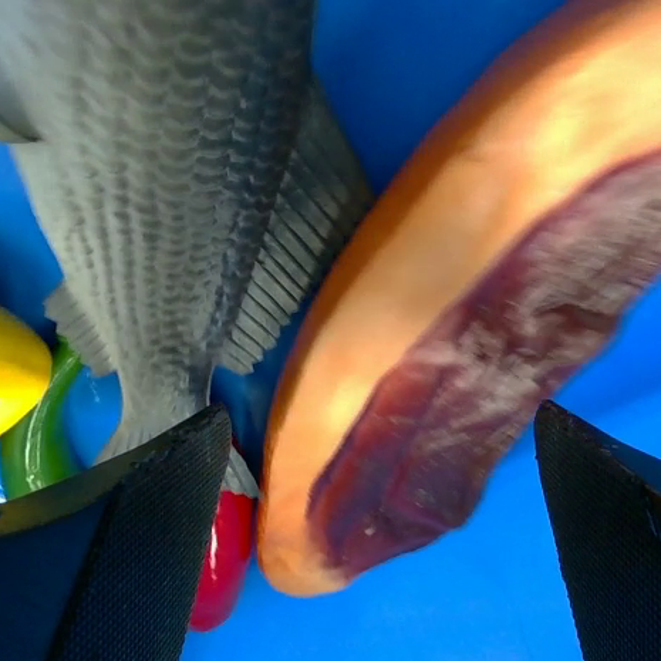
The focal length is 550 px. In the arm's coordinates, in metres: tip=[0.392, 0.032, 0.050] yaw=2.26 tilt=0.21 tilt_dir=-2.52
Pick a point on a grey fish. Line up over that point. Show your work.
Grey fish: pixel (191, 171)
Going straight down, the gripper lands at: (377, 384)
Offset right in the image ≈ -0.035 m
Offset up in the image ≈ 0.065 m
Image right, in the arm's axes = (cos(yaw), sin(yaw)) = (cos(2.26), sin(2.26)) = (-0.636, 0.772)
Image up, in the arm's axes = (-sin(yaw), cos(yaw)) = (-0.772, -0.636)
Move = offset right × image right + offset up × image up = -0.035 × (-0.636, 0.772) + 0.065 × (-0.772, -0.636) = (-0.028, -0.068) m
New position = tip + move = (0.392, 0.032) + (-0.028, -0.068) = (0.364, -0.036) m
Length of the move = √((-0.028)² + (-0.068)²) = 0.074 m
Lined up to begin with (within 0.02 m)? 0.074 ≥ 0.02, so no
